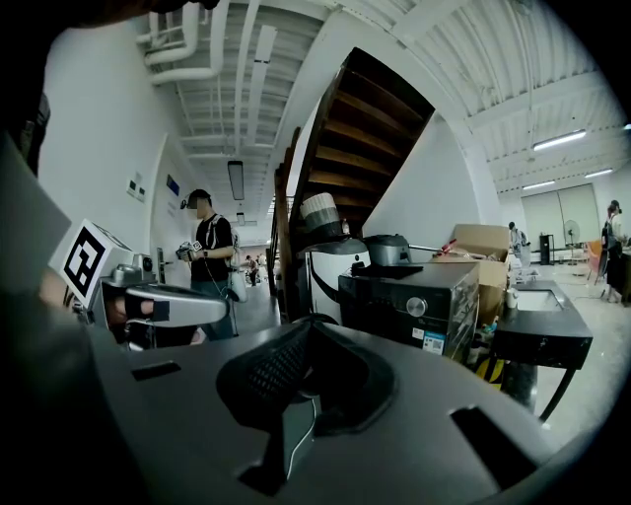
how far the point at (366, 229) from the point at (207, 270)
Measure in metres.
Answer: 2.25 m
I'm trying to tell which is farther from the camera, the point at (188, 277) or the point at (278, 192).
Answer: the point at (278, 192)
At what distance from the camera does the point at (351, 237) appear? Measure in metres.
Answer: 1.28 m
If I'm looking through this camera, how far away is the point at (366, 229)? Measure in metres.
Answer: 2.39 m
